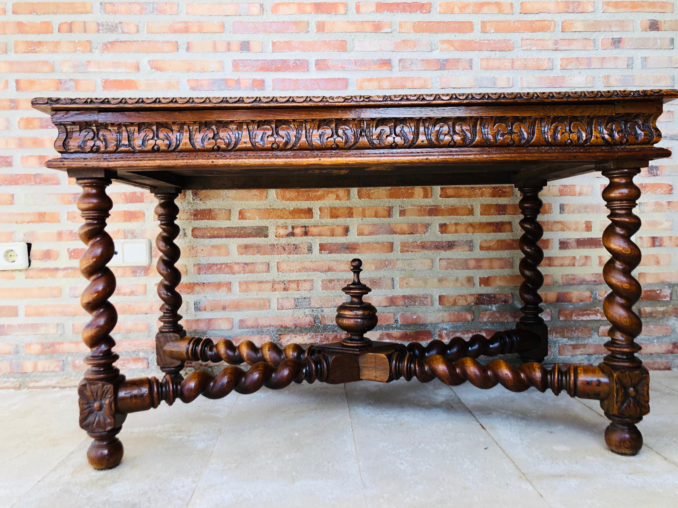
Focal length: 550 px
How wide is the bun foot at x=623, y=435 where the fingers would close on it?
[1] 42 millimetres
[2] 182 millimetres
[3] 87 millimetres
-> 3
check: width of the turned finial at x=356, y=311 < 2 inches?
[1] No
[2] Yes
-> 1
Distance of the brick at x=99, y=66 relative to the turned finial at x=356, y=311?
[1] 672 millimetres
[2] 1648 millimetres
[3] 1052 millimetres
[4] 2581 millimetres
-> 3
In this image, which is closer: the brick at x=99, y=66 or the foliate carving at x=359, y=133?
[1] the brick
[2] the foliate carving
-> 2
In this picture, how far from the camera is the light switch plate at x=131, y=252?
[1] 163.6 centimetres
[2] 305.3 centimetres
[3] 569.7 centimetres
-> 1
